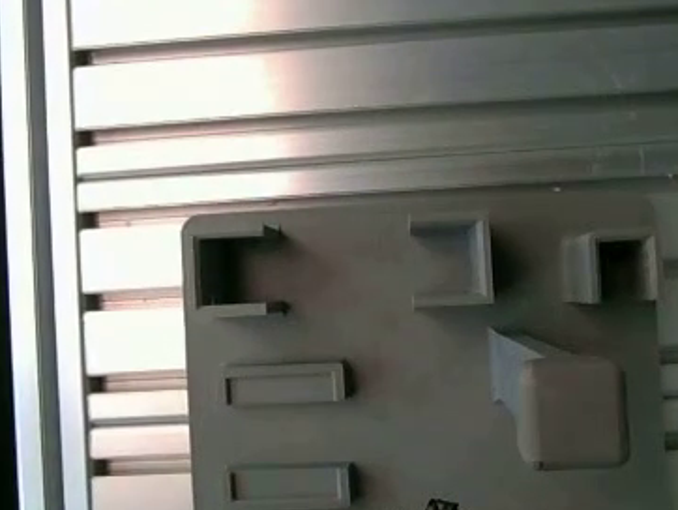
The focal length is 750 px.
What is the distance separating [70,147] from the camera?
36.8 centimetres

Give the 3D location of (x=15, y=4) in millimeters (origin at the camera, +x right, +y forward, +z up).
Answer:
(-160, 372, 124)

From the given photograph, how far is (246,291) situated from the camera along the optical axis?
35.1 cm

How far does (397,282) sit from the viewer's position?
34.3 centimetres

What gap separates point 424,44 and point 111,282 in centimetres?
18.9

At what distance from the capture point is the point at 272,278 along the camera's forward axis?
0.350 metres

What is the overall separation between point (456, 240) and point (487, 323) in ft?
0.133

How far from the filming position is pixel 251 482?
13.27 inches

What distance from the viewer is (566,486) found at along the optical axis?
33.4 centimetres

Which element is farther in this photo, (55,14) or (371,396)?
(55,14)

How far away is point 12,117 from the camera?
14.61 inches

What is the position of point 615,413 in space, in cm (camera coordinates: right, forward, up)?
(7.5, 19.8, -4.3)

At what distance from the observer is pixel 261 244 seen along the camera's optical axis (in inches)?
13.83

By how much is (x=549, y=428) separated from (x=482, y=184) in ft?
0.552

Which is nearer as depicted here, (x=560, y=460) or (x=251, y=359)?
(x=560, y=460)

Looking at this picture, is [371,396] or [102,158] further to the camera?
[102,158]

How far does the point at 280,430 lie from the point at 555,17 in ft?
0.763
